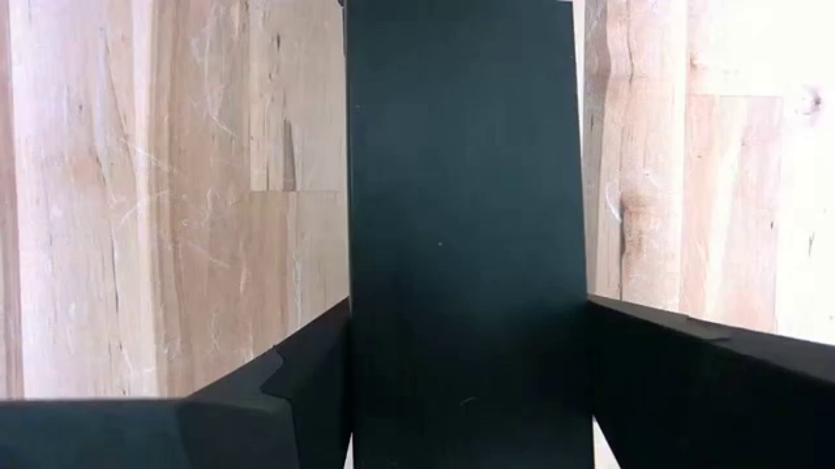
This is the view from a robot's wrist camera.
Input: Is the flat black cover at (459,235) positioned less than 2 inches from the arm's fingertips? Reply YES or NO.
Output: YES
